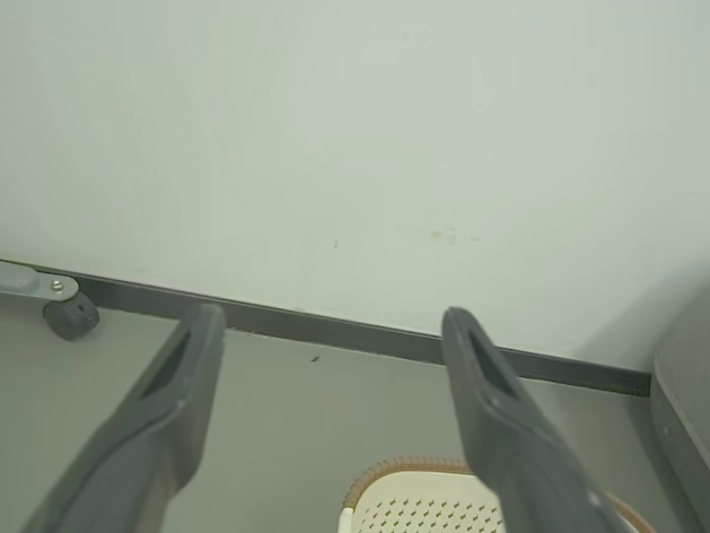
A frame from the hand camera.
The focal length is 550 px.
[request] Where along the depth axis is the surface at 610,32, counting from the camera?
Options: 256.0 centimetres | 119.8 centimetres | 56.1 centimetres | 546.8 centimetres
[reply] 56.1 centimetres
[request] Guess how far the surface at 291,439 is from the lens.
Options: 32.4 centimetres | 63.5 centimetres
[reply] 63.5 centimetres
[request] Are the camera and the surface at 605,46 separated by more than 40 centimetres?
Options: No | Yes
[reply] Yes
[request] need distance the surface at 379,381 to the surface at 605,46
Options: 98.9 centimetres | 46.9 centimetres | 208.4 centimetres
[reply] 46.9 centimetres
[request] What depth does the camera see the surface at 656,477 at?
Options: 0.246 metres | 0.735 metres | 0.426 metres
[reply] 0.735 metres
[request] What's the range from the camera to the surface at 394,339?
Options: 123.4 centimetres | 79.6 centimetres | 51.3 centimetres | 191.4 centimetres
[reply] 79.6 centimetres
